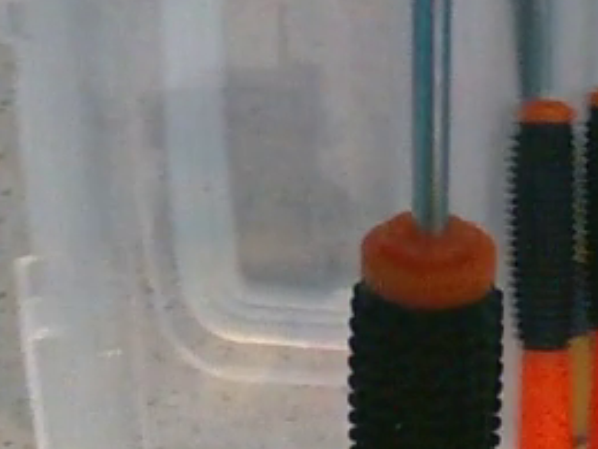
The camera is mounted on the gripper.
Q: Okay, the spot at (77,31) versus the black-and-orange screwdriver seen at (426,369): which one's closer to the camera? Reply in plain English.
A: The black-and-orange screwdriver seen at (426,369) is nearer the lens.
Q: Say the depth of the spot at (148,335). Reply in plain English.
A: About 28.0 centimetres from the camera.
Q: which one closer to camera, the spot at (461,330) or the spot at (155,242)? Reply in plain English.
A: The spot at (461,330) is in front.
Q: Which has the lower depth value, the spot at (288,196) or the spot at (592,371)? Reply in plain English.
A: The spot at (592,371) is in front.
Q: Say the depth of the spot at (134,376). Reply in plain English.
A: 28.1 centimetres or so.
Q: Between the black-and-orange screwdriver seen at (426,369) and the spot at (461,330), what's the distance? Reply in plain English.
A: About 0.5 centimetres.
